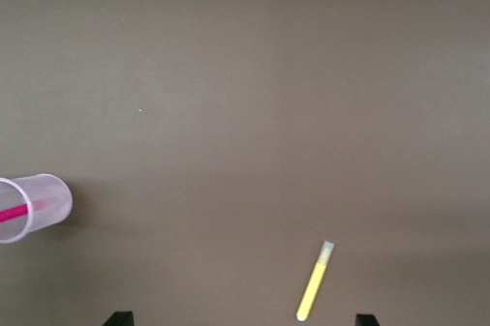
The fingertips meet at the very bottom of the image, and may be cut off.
In the left-right direction, the yellow pen is displaced from the claw by 7.5 cm right.
